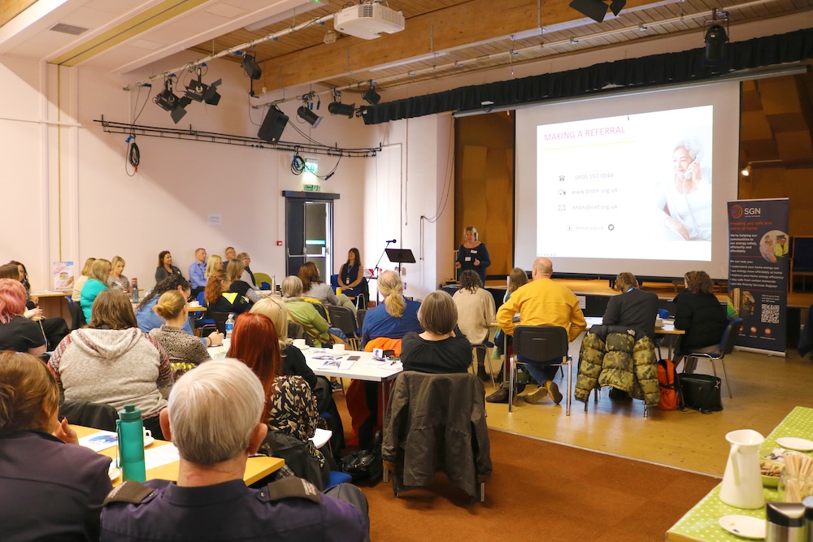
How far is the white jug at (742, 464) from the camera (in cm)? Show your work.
Opposite edges: (742, 429), (742, 509)
Actual span ≈ 22.3 cm
Span in the image = 509 − 429 = 80 px
Focal length ≈ 630 px
Depth = focal length × actual span / span in the image = 630 × 22.3 / 80 = 175.6 cm
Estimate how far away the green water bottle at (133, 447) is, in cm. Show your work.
Opposite edges: (128, 404), (133, 480)
Actual span ≈ 25.0 cm
Span in the image = √((133 − 128)² + (480 − 404)²) = 76 px
Depth = focal length × actual span / span in the image = 630 × 25.0 / 76 = 207.2 cm
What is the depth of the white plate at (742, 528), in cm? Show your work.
Opposite edges: (718, 521), (765, 530)
Actual span ≈ 12.7 cm
Span in the image = √((765 − 718)² + (530 − 521)²) = 48 px
Depth = focal length × actual span / span in the image = 630 × 12.7 / 48 = 166.7 cm
